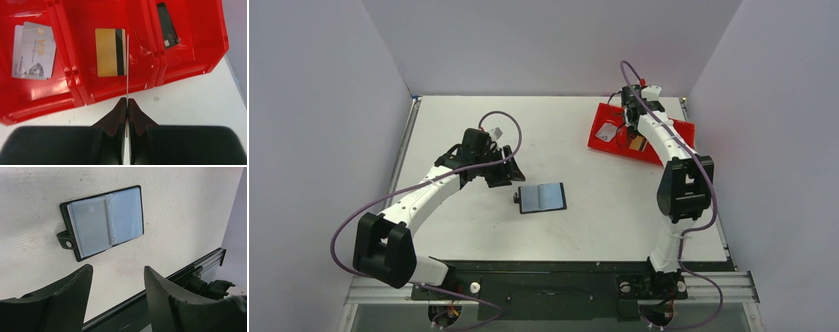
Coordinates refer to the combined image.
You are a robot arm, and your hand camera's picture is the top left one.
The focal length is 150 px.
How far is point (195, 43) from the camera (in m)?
0.29
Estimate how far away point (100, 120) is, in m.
0.09
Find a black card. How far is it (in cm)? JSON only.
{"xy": [169, 29], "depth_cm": 28.9}
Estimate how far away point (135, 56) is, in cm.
28.0
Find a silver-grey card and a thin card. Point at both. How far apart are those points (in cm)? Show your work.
Silver-grey card: at (35, 51), depth ≈ 24.2 cm
Thin card: at (127, 68), depth ≈ 27.3 cm
Difference in the image plane ≈ 15.4 cm
Depth difference = 27.3 - 24.2 = 3.1 cm
Straight-line distance = sqrt(difference in the image plane^2 + depth difference^2) = sqrt(15.4^2 + 3.1^2) = 15.7 cm
